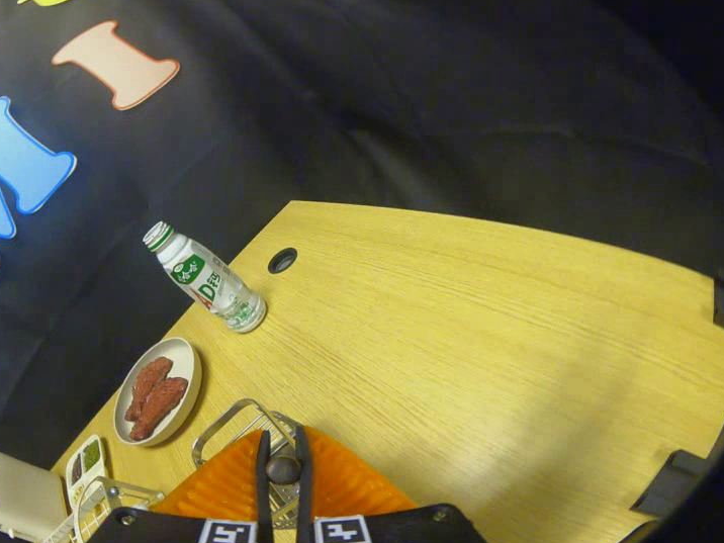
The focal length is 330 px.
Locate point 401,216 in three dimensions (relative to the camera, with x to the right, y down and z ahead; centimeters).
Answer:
(5.7, -8.6, 45.1)

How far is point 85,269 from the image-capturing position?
45.9 cm

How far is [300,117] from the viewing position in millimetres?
685

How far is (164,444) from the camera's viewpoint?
316 mm

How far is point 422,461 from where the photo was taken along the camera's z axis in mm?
198

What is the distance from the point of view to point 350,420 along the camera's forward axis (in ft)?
0.83

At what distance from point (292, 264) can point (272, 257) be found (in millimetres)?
73

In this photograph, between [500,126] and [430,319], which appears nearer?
[430,319]

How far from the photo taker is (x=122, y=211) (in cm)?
49.3

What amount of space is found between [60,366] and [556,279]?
811 mm

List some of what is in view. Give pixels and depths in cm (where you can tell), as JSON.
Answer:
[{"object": "orange plate", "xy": [225, 486], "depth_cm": 7.8}, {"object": "tilted milk bottle", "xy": [205, 279], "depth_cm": 35.0}, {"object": "wire dish rack", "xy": [236, 426]}]

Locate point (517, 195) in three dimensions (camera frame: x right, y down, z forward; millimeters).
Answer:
(316, -176, 598)

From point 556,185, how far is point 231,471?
2.116ft

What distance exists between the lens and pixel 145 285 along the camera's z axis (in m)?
0.55

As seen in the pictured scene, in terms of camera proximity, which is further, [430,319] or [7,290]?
[7,290]

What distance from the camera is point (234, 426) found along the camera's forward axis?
29.2 cm

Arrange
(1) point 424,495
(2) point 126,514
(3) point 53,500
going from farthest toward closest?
1. (3) point 53,500
2. (1) point 424,495
3. (2) point 126,514

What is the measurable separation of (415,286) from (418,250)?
63 millimetres
